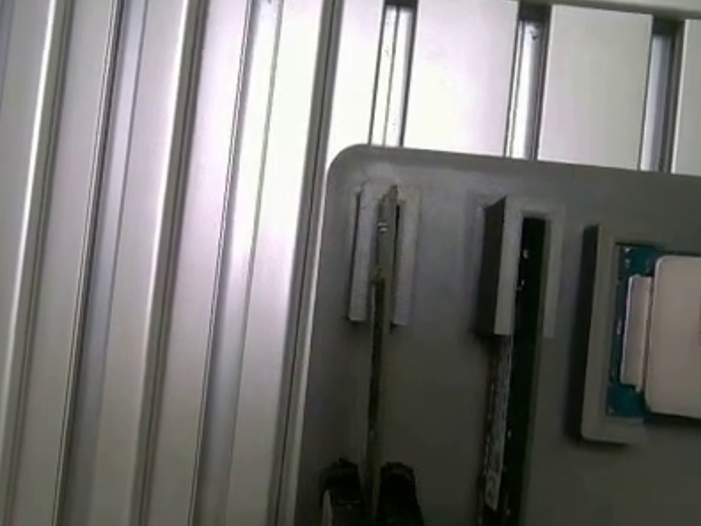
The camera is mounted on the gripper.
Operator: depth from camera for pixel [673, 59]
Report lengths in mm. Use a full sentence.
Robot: The photo places pixel [673, 59] at a depth of 215 millimeters.
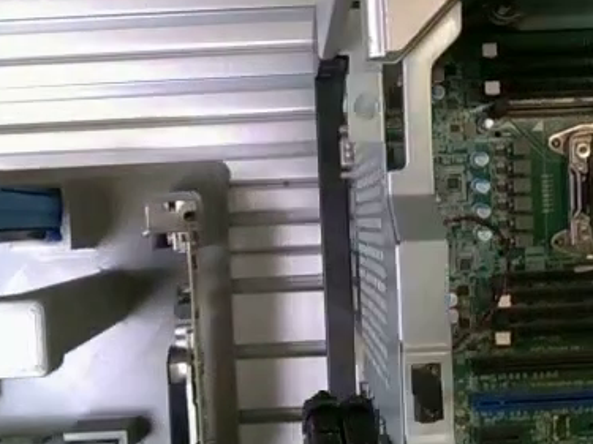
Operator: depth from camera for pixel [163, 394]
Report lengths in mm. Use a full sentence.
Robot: The photo places pixel [163, 394] at a depth of 357 millimeters.
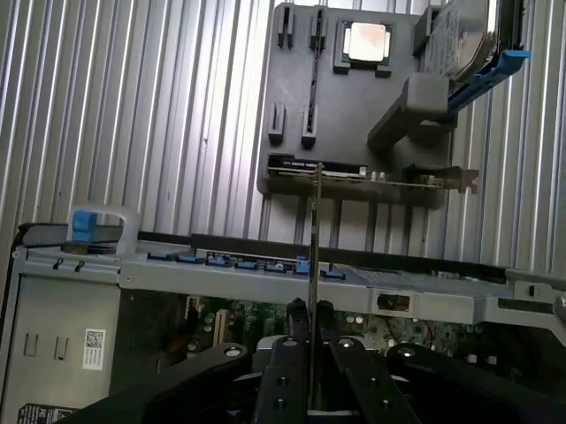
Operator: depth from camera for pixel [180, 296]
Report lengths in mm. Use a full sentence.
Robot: The photo places pixel [180, 296] at a depth of 349 millimeters.
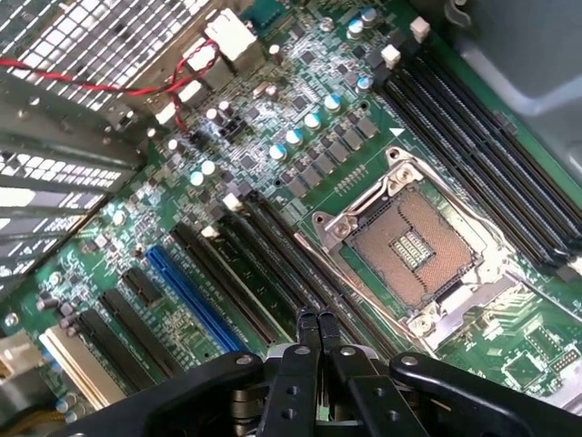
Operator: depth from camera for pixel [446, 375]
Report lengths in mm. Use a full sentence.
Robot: The photo places pixel [446, 375] at a depth of 95 millimeters.
